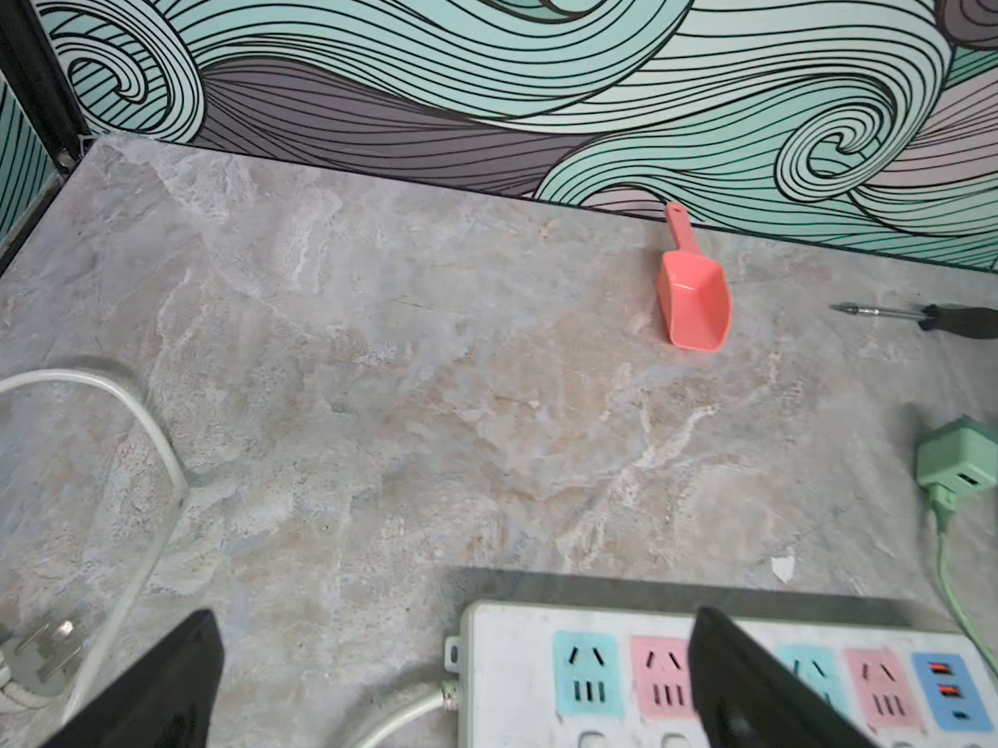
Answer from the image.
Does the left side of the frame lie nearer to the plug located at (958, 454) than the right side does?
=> no
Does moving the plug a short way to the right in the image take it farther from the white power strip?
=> yes
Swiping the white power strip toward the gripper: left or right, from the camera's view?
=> left
